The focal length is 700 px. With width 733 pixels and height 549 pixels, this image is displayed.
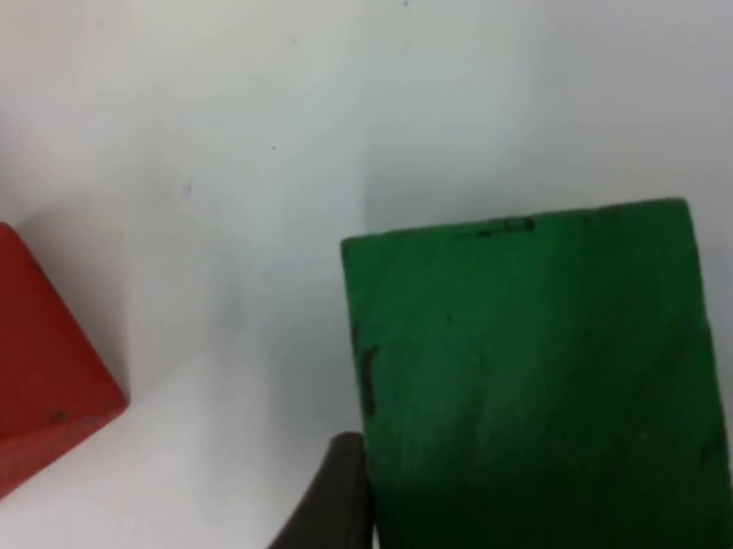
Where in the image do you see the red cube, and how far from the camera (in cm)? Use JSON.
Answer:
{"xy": [40, 379], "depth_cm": 13.0}

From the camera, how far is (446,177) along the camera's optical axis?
154mm

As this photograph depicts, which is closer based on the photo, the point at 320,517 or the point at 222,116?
the point at 320,517

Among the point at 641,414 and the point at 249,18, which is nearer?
the point at 641,414

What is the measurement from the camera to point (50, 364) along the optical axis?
0.448 feet

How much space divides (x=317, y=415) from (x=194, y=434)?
0.028 metres

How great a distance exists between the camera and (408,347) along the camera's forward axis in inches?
3.93

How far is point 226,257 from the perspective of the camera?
15.7 centimetres

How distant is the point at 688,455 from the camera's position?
9.4cm

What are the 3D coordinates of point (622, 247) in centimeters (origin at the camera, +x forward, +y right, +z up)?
(9.9, 3.6, 0.7)

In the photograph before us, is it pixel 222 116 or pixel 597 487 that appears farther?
pixel 222 116

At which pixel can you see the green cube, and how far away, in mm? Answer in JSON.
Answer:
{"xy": [527, 379], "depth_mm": 98}

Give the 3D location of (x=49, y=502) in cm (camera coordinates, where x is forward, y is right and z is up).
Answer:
(15.8, -7.0, -4.7)

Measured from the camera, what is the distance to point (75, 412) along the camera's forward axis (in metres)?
0.134

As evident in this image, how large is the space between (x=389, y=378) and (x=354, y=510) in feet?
0.062

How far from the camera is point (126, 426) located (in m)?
0.157

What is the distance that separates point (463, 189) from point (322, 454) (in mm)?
66

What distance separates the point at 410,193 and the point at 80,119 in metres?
0.078

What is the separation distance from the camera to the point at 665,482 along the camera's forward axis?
0.311 feet
